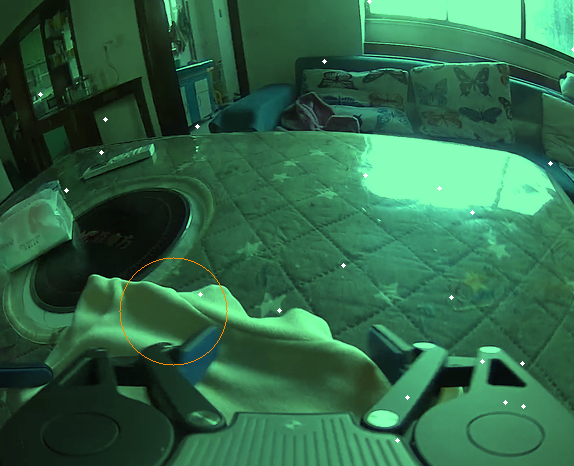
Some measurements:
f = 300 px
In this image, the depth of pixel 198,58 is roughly 355.6 cm.
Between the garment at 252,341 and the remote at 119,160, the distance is 51.5 cm.
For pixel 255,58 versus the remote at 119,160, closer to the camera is the remote at 119,160.
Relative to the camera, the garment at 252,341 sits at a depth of 16.4 cm.
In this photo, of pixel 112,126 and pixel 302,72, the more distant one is pixel 112,126.
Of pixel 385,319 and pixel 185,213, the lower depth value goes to pixel 385,319.
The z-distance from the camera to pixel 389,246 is 26.0 cm.
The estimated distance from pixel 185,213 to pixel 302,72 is 161.4 cm.
